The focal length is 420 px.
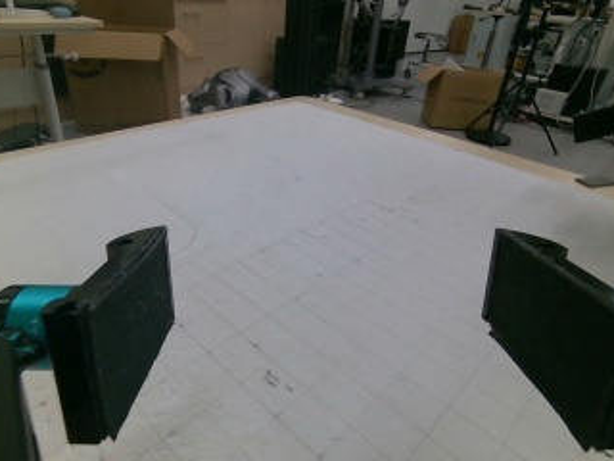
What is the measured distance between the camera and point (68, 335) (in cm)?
6.2

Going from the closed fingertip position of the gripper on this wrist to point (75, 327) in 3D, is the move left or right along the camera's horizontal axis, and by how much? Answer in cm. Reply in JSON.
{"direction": "left", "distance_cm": 4.0}

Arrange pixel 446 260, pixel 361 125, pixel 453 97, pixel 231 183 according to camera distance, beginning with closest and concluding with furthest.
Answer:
1. pixel 446 260
2. pixel 231 183
3. pixel 361 125
4. pixel 453 97

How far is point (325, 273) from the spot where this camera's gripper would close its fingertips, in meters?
0.147

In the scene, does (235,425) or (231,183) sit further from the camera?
(231,183)

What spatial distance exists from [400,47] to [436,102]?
1.303 meters

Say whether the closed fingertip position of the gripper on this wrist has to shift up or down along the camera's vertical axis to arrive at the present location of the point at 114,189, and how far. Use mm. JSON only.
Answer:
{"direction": "up", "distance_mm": 40}

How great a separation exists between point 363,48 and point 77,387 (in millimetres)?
3834

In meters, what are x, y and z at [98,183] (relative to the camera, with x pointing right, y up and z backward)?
(-0.175, 0.040, -0.340)

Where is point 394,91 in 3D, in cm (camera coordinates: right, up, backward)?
(74.8, 120.0, -361.3)

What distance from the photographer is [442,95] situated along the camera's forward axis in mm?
2682

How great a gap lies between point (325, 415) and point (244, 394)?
3.5cm

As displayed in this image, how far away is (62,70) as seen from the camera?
199.4 centimetres

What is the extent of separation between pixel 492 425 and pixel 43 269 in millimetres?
247

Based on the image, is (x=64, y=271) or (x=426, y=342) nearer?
(x=426, y=342)

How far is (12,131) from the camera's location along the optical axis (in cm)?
197.9

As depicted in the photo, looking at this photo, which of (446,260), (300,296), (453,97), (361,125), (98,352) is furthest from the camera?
(453,97)

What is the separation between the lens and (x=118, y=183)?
1.125 ft

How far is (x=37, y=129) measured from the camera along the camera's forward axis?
2.003m

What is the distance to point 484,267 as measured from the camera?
28.3cm

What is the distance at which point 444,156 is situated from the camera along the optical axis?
47.5cm

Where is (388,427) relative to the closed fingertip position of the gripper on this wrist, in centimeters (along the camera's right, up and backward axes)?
(2.8, -7.3, -5.7)

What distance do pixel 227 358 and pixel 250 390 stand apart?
0.021m

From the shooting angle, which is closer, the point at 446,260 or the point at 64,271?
the point at 64,271

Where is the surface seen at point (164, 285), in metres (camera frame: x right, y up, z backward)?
(-0.032, -0.012, -0.091)

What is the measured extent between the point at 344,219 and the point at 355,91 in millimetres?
3322

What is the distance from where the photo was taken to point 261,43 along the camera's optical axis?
3000mm
